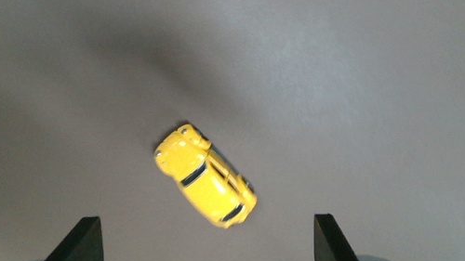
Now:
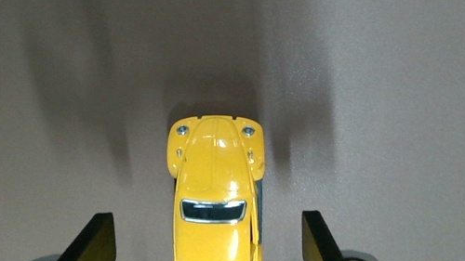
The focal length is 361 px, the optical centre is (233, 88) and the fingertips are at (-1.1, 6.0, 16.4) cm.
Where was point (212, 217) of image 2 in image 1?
[195, 177]
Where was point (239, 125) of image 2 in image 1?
[179, 131]
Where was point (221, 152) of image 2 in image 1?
[180, 149]
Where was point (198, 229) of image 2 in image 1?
[194, 186]
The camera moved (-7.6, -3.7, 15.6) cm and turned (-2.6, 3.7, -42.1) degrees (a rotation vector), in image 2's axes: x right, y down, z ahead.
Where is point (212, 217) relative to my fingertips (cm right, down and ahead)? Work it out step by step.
Match in image 1: (195, 177)
Lens distortion: small
Corrected for the turn = (195, 177) rotated by (2.6, -3.7, 42.1) degrees = (129, 106)
Shift in y = 106 - 217 = -111 px
Pixels from centre = 106 - 88 = 18 px
Depth = (focal length * move down - pixels from centre * move ahead) / shift = (361 * (-3.7) - 18 * 15.6) / (-111) = (-1335.7 - 280.8) / (-111) = -1616.5 / (-111) = 14.6 cm
Right of the camera = (x - centre x) * depth / focal length = (212 - 233) * 14.6 / 361 = -0.8 cm
Down from the camera = (y - centre y) * depth / focal length = (217 - 88) * 14.6 / 361 = 5.2 cm
From the fingertips = (right, down, depth) - fingertips = (-0.8, 5.2, 14.6) - (-1.1, 6.0, 16.4) = (0.3, -0.8, -1.8) cm
Between the fingers? yes
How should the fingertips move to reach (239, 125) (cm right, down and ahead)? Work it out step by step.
Match in image 1: (179, 131)
Lens distortion: small
Corrected for the turn = (179, 131) rotated by (2.6, -3.7, 42.1) degrees = (148, 60)
Shift in x = 148 - 239 = -91 px
Pixels from centre = 148 - 233 = -85 px
Depth = (focal length * move right - pixels from centre * move ahead) / shift = (361 * (-7.6) - (-85) * 15.6) / (-91) = (-2743.6 - (-1326)) / (-91) = -1417.6 / (-91) = 15.6 cm
Right of the camera = (x - centre x) * depth / focal length = (239 - 233) * 15.6 / 361 = 0.3 cm
Down from the camera = (y - centre y) * depth / focal length = (125 - 88) * 15.6 / 361 = 1.6 cm
From the fingertips = (right, down, depth) - fingertips = (0.3, 1.6, 15.6) - (-1.1, 6.0, 16.4) = (1.4, -4.4, -0.8) cm
Between the fingers? no
